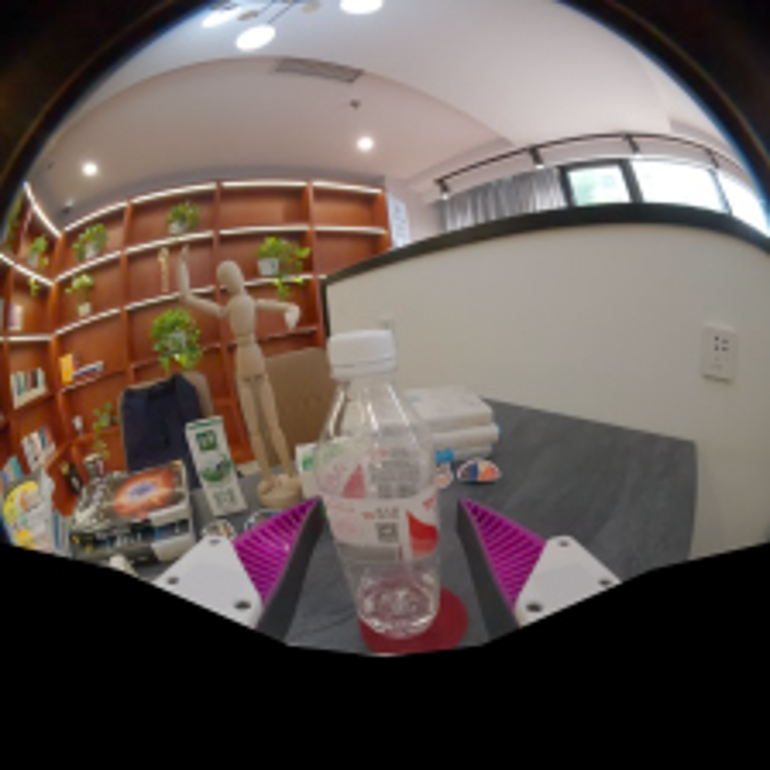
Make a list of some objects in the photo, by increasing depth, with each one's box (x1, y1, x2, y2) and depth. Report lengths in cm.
1. clear plastic bottle: [313, 330, 440, 639]; 13.2 cm
2. red round coaster: [361, 588, 468, 653]; 17.4 cm
3. green and white carton: [186, 416, 248, 516]; 32.6 cm
4. wooden mannequin figure: [179, 248, 302, 509]; 35.7 cm
5. book: [433, 423, 498, 450]; 43.3 cm
6. book: [406, 385, 495, 433]; 46.8 cm
7. brown office chair: [265, 347, 333, 457]; 106.7 cm
8. green potted plant: [165, 203, 199, 234]; 155.7 cm
9. green potted plant: [151, 309, 203, 375]; 169.6 cm
10. green potted plant: [258, 237, 309, 299]; 203.6 cm

